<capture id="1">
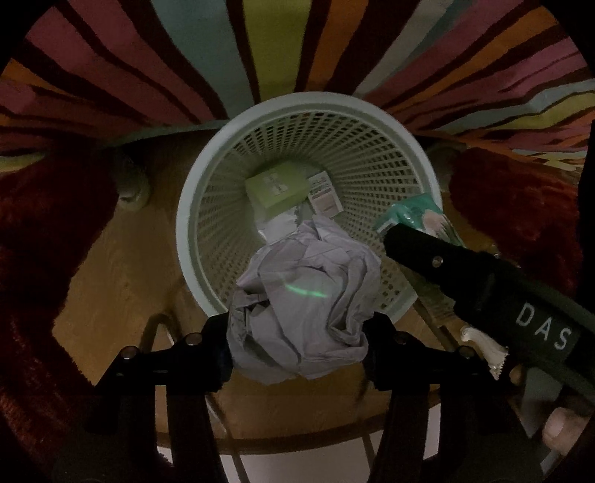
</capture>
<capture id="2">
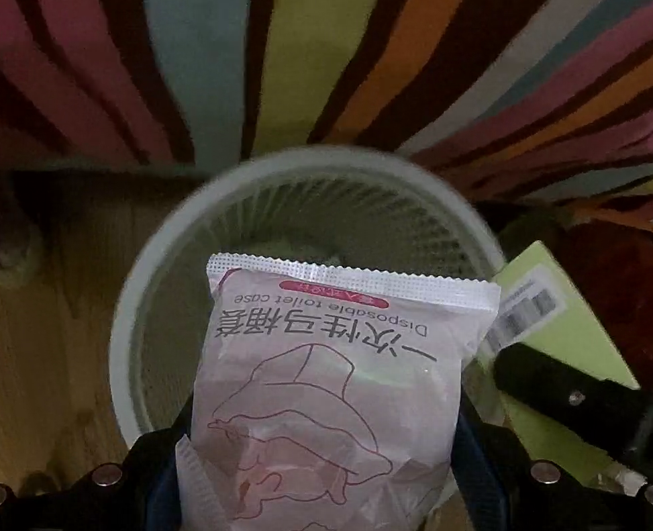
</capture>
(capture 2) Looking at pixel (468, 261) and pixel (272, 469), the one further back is pixel (468, 261).
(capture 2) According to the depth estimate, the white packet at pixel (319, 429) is 7.9 centimeters from the camera.
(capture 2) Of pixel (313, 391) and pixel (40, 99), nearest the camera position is pixel (313, 391).
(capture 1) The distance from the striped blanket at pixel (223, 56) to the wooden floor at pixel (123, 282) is 48.8 centimeters.
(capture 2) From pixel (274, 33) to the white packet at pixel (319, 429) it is 11.6 centimeters.
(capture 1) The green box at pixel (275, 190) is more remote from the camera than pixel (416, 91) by 17.6 centimeters.
